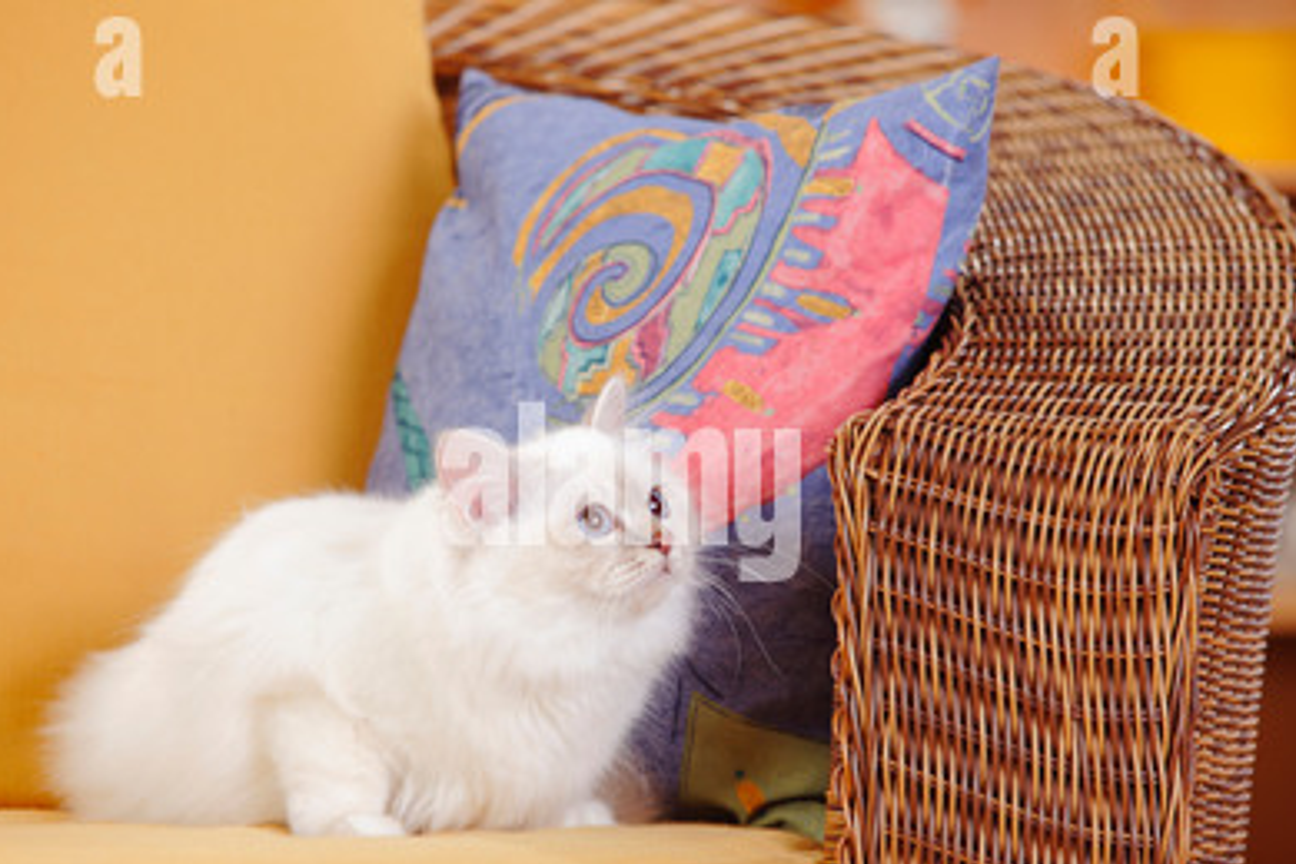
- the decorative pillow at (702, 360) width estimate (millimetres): 354
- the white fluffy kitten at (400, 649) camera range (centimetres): 106.8
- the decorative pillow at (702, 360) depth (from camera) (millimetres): 1100
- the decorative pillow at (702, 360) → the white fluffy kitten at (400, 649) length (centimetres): 20.9
